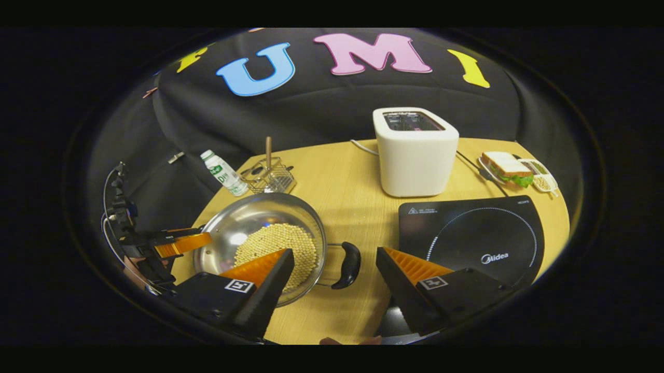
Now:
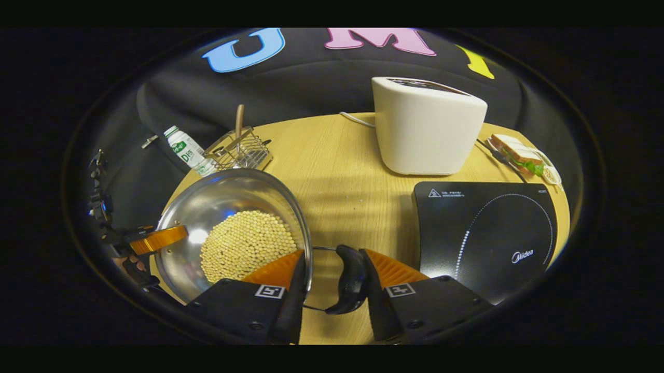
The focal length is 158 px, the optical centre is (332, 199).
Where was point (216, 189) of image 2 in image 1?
[255, 207]
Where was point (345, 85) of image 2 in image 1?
[353, 114]
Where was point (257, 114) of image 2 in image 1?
[278, 139]
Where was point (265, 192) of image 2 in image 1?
[294, 210]
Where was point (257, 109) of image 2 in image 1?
[278, 134]
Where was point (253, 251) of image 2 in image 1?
hidden
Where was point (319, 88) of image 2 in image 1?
[332, 117]
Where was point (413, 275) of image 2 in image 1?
on the gripper
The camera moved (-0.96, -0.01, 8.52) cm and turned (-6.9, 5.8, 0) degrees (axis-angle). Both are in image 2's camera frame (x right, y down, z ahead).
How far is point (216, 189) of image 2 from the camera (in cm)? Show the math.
Same point in image 1: (255, 207)
Lens distortion: too large to triangulate
Depth ≈ 18.7 cm
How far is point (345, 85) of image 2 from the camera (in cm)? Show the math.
Same point in image 1: (353, 114)
Lens distortion: too large to triangulate
Depth ≈ 35.1 cm
